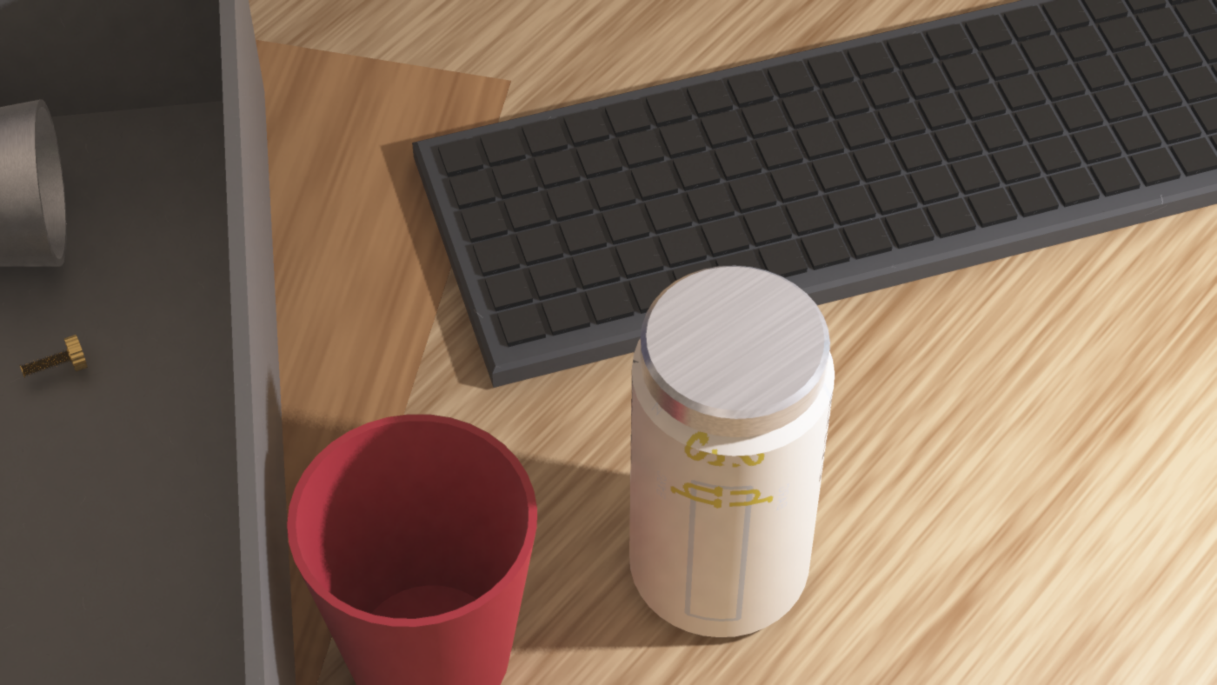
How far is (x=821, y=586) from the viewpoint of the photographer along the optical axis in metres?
0.914

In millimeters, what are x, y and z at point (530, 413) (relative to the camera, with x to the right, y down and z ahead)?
(-32, 29, 962)

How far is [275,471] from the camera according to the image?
89.8 centimetres

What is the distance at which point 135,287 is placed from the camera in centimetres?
99.6

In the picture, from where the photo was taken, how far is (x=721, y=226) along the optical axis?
3.272 feet

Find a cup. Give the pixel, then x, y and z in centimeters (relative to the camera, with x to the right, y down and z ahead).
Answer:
(416, 548), at (-7.3, 7.8, 89.3)

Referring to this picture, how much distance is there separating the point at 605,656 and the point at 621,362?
0.138 metres

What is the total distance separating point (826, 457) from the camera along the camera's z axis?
949 mm

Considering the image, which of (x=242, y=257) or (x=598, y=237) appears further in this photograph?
(x=598, y=237)

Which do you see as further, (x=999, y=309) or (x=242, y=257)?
(x=999, y=309)

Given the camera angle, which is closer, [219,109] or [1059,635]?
[1059,635]

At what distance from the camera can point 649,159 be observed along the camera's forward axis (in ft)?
3.344

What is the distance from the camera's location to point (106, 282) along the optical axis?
3.272 feet

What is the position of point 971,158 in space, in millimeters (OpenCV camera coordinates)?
(157, -79, 1019)

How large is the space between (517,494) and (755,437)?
0.094 meters

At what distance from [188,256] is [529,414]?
0.548 ft

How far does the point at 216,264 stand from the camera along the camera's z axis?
100.3cm

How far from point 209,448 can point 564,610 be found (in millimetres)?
161

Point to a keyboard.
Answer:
[827,169]
